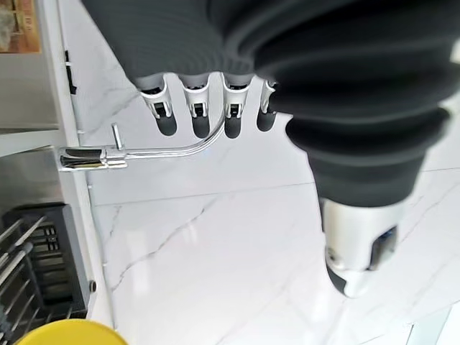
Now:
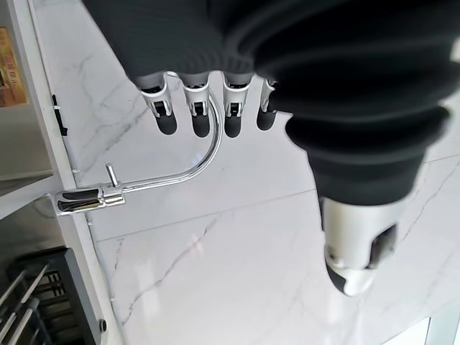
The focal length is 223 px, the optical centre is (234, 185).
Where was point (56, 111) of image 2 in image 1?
[67, 67]
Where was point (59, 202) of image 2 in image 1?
[61, 157]
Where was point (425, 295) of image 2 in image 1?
[410, 303]
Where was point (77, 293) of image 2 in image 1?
[70, 249]
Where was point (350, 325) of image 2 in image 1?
[333, 322]
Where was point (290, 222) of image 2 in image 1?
[288, 213]
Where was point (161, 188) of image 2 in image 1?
[163, 160]
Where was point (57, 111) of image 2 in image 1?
[68, 67]
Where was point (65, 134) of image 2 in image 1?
[74, 92]
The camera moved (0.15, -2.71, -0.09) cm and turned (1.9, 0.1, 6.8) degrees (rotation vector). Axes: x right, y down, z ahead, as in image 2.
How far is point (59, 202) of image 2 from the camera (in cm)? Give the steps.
Same point in image 1: (61, 157)
Lens distortion: small
Corrected for the turn = (61, 157) rotated by (-1.9, -0.1, -6.8) degrees = (59, 185)
Disparity in y = 185 - 202 = -17 px
Pixels from centre = 185 - 185 = 0 px
Depth = (focal length × move down - pixels from centre × move ahead) / disparity = (223 × (-2.71) - 0 × (-0.09)) / (-17) = (-604.33 - 0) / (-17) = -604.33 / (-17) = 35.5 cm
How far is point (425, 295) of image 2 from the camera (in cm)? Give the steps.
Same point in image 1: (410, 303)
Lens distortion: small
Corrected for the turn = (410, 303) rotated by (-1.9, -0.1, -6.8) degrees = (426, 290)
Disparity in y = 290 - 295 = -5 px, too small to triangulate
Estimated depth ≈ 110.7 cm
